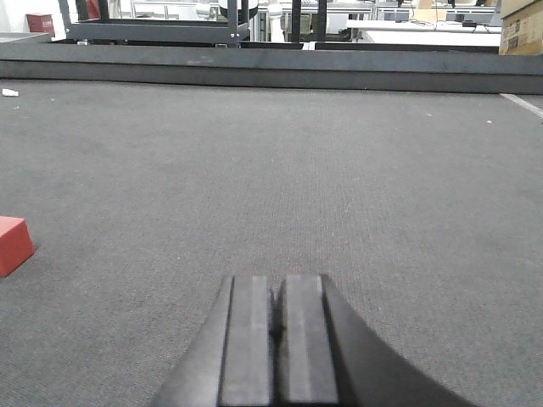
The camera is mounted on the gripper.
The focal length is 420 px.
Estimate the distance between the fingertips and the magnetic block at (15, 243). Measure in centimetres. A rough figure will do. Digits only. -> 31
